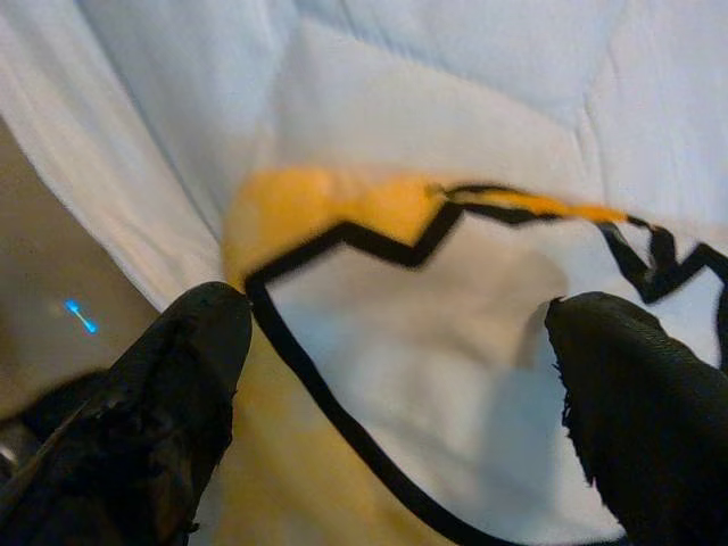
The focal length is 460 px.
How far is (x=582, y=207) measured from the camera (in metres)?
0.134

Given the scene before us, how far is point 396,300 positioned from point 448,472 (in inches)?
1.59

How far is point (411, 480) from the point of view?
104 mm

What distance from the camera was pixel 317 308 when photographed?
0.373ft

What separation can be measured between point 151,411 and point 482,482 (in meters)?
0.073

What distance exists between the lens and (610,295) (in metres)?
0.094

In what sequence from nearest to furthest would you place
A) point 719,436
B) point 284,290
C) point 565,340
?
point 719,436 < point 565,340 < point 284,290

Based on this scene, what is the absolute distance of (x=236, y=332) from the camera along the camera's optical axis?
0.302ft

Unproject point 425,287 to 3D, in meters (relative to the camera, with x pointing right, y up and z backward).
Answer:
(0.014, -0.004, -0.107)

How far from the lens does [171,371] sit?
0.220ft

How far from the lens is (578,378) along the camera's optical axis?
8.7 centimetres

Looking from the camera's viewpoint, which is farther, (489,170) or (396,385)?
(489,170)

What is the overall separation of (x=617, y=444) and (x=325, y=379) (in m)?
0.061

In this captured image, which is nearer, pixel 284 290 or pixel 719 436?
pixel 719 436

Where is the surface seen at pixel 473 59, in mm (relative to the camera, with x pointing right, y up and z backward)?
(31, 59, -129)

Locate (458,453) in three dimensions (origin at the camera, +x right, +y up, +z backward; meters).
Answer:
(0.021, -0.041, -0.101)

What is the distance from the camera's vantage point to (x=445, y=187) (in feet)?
0.412

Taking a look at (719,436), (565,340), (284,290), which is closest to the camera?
(719,436)

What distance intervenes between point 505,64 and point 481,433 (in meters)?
0.100

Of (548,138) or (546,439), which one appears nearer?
(546,439)

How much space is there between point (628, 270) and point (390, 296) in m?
0.059

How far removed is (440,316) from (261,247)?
5.1 cm

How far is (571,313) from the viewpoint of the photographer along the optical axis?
0.091 m
